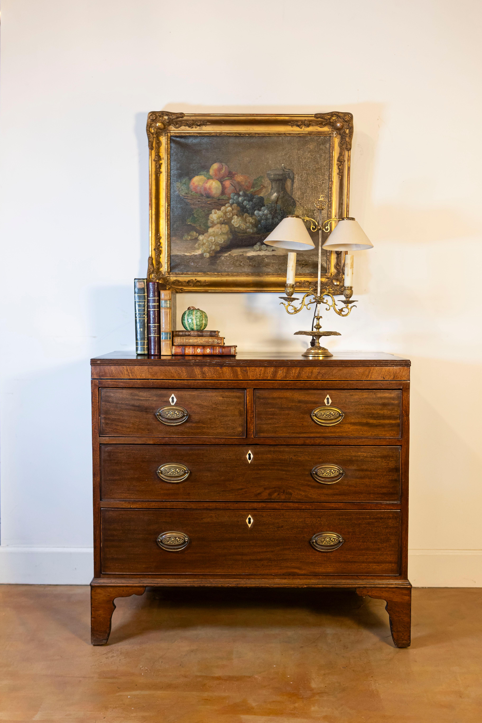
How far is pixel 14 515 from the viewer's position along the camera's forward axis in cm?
258

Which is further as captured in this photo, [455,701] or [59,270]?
[59,270]

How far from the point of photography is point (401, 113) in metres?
2.44

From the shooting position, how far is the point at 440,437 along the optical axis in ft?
8.27

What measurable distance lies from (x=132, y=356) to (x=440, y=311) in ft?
4.95

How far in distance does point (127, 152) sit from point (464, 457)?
7.42ft

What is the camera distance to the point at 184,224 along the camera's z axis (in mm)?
2465

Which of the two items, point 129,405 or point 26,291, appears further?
point 26,291

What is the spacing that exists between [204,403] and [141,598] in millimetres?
1102

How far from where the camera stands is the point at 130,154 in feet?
8.13

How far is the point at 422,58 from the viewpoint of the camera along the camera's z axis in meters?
2.41

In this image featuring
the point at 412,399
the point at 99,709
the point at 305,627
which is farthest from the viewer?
the point at 412,399

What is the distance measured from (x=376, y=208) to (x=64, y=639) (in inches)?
93.7

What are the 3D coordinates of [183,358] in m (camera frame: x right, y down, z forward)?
(-0.23, -0.01, 2.02)

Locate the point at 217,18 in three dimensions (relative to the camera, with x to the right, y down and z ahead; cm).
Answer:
(-12, -165, 241)

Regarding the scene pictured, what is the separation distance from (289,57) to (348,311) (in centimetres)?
126

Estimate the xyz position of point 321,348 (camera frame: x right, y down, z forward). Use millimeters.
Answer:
(351, -55, 2180)

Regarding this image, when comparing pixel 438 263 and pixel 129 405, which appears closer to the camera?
pixel 129 405

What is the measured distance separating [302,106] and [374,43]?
0.45m

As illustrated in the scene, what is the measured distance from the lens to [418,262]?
8.13ft

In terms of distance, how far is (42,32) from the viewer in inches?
95.8

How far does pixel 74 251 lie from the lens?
8.23 feet

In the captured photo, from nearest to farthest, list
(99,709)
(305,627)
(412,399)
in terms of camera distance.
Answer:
(99,709), (305,627), (412,399)
